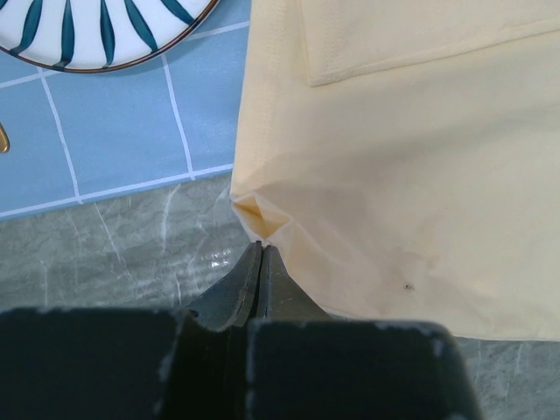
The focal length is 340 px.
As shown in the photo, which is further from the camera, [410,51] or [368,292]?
[368,292]

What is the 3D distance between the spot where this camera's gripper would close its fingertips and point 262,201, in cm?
7.9

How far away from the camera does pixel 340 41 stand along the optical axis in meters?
0.197

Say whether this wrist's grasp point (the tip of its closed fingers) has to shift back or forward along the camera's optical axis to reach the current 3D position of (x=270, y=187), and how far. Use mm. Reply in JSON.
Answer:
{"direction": "forward", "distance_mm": 76}

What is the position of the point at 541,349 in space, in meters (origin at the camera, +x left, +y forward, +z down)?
(-0.195, 0.252, 0.102)

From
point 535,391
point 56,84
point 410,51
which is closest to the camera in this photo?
point 410,51

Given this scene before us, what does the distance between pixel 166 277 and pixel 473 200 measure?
220 mm

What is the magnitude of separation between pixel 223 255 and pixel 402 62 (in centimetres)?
17.1

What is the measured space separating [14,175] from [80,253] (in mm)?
69

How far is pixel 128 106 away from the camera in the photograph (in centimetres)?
22.1

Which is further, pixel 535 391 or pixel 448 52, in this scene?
pixel 535 391

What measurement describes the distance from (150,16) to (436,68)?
0.565 feet

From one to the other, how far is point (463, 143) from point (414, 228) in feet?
0.204

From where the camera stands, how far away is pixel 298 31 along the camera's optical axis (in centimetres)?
20.0

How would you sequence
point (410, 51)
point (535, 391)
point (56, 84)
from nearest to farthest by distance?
point (410, 51) → point (56, 84) → point (535, 391)

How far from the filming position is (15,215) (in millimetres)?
242

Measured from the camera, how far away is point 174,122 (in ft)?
0.725

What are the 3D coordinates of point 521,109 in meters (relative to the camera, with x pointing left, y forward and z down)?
(-0.149, 0.208, -0.063)

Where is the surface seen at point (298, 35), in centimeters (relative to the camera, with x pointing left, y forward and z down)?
(-1.2, 20.0, -10.4)

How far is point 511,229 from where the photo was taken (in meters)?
0.227

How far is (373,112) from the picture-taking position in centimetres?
21.1

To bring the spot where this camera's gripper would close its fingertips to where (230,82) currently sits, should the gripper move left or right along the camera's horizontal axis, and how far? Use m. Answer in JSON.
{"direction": "left", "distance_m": 0.024}

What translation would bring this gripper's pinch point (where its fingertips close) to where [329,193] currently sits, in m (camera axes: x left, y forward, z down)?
(-0.039, 0.078, -0.030)

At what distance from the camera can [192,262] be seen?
0.816ft

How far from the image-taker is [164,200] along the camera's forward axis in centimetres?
23.8

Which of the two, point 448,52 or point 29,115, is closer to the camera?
point 448,52

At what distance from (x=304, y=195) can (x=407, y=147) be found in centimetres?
7.2
